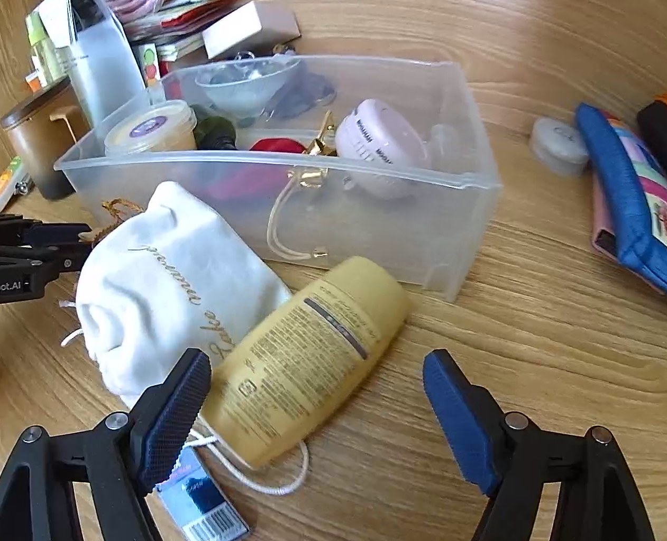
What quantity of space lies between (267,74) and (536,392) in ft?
0.96

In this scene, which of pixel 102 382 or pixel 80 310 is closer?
pixel 80 310

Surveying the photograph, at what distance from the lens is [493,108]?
0.27 m

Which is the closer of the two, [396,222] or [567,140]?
[396,222]

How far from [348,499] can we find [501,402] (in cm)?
8.1

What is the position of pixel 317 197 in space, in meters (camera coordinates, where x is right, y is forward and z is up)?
(-0.007, 0.137, 0.031)

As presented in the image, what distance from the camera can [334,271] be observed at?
14.7 centimetres

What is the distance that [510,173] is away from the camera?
237 mm

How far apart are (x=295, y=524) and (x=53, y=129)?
0.35 meters

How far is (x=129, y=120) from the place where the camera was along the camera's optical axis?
189 mm

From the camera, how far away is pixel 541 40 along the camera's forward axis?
19.9 cm

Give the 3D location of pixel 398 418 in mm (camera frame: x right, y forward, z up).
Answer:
(29, 130, -64)

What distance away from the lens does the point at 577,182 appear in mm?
232

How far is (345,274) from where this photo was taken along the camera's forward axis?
145 mm

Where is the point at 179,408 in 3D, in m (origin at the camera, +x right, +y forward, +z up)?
(-0.043, 0.078, -0.039)

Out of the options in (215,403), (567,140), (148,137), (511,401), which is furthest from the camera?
(567,140)

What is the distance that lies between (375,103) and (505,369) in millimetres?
160

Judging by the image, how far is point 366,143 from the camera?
0.17 m

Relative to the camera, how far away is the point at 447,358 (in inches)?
4.02

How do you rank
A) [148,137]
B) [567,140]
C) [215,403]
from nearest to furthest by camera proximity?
[215,403]
[148,137]
[567,140]

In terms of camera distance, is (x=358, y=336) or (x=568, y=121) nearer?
(x=358, y=336)

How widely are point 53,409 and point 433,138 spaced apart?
33.1 centimetres

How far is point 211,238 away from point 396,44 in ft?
0.89
